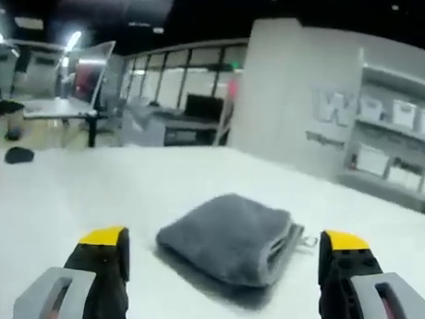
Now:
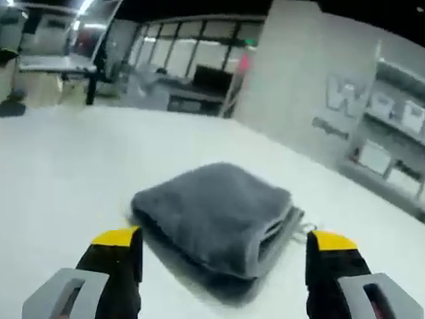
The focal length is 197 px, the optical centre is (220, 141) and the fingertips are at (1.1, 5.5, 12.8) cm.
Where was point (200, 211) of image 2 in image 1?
[214, 237]
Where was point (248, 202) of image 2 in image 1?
[253, 225]
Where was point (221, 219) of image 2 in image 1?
[233, 241]
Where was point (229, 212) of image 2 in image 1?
[239, 234]
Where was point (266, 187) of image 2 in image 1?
[268, 210]
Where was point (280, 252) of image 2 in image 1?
[285, 264]
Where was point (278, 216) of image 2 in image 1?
[281, 234]
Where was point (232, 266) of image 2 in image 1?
[247, 277]
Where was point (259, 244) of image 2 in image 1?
[266, 259]
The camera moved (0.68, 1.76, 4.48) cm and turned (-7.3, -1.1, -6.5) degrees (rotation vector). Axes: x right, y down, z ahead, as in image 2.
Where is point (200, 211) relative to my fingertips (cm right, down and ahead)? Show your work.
Same point in image 1: (214, 237)
Lens distortion: small
With the camera's turn undone = (214, 237) rotated by (7.3, 1.1, 6.5) degrees = (209, 207)
Disparity in x = 209 - 200 = 9 px, too small to triangulate
Depth ≈ 19.3 cm
Right of the camera ≈ -2.1 cm
Down from the camera ≈ 7.1 cm
From the fingertips = (right, down, depth) - fingertips = (-2.1, 7.1, 19.3) - (1.1, 5.5, 12.8) = (-3.2, 1.6, 6.5) cm
If I closed now, would that point be between the fingertips? no
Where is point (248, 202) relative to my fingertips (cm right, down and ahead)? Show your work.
Same point in image 1: (253, 225)
Lens distortion: small
With the camera's turn undone = (253, 225) rotated by (7.3, 1.1, 6.5) degrees = (247, 200)
Disparity in y = 200 - 202 = -2 px, too small to triangulate
Depth ≈ 23.2 cm
Right of the camera ≈ 3.4 cm
Down from the camera ≈ 7.5 cm
From the fingertips = (right, down, depth) - fingertips = (3.4, 7.5, 23.2) - (1.1, 5.5, 12.8) = (2.3, 2.0, 10.4) cm
If I closed now, would that point be between the fingertips? no
